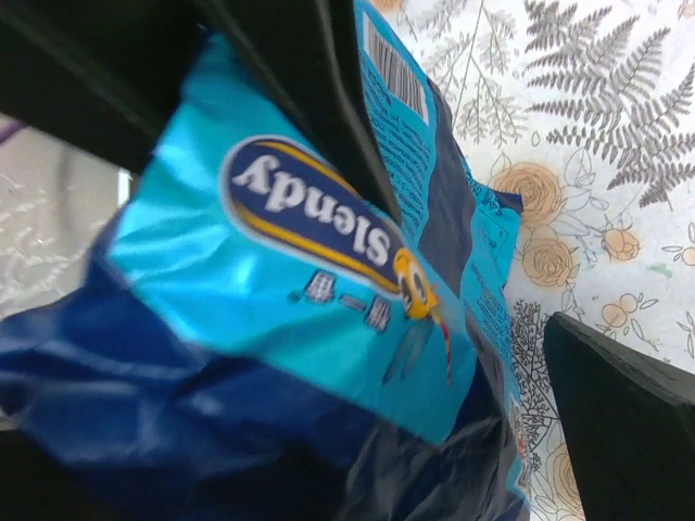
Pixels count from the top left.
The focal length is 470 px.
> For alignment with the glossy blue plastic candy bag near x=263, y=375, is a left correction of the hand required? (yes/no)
yes
